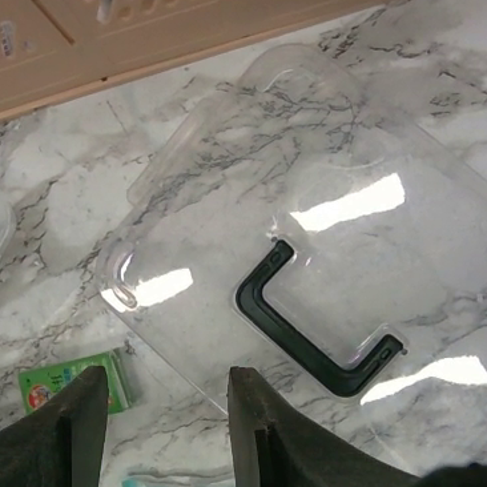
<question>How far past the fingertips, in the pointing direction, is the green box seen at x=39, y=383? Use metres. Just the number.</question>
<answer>0.072</answer>
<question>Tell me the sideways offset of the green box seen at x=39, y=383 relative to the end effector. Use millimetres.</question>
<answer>left by 75</answer>
